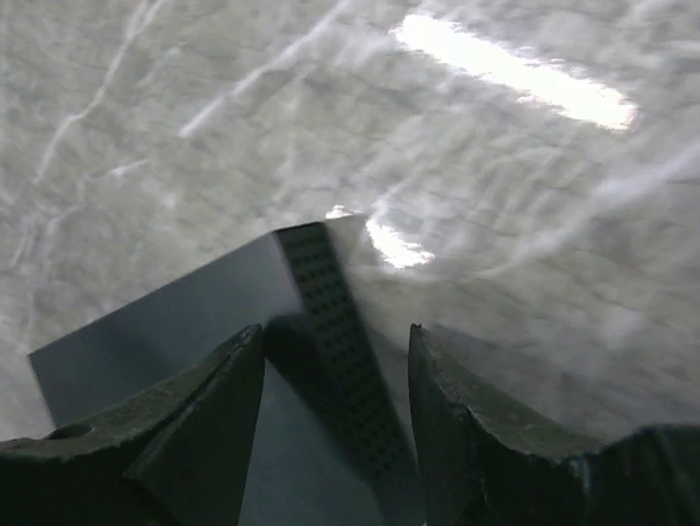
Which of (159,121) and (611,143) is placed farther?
(159,121)

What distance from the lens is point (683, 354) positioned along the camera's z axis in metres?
0.119

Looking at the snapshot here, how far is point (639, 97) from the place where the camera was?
116 mm

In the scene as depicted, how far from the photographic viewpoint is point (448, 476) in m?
0.084

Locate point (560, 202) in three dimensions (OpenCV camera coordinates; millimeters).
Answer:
(52, -15, 128)

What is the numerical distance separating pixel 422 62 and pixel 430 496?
10.8 centimetres

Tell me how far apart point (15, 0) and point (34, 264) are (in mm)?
121

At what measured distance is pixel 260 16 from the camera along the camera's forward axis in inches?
6.45

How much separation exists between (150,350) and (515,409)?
13.6cm

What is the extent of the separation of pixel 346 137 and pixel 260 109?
0.034m

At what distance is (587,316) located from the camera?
0.129 meters

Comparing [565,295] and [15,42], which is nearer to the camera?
[565,295]

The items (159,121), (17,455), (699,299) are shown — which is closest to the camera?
(17,455)

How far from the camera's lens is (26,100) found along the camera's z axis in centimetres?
23.7

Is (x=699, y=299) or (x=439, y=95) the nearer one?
(x=699, y=299)

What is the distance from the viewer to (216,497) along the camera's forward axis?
3.89 inches

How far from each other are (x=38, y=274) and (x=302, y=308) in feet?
0.607

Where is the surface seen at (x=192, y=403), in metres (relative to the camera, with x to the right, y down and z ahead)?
(-0.027, 0.024, 0.089)

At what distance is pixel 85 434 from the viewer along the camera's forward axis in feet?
0.237

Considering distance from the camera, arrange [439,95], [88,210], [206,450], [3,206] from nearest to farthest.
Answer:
[206,450] < [439,95] < [88,210] < [3,206]

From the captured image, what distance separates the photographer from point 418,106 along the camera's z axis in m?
0.142

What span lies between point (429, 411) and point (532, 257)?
0.053m

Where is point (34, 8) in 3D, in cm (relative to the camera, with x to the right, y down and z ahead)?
(-13.6, -10.9, 22.2)
